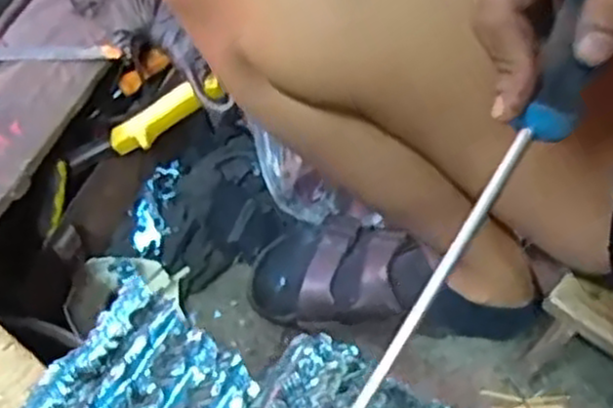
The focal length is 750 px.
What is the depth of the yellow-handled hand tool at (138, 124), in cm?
62.8
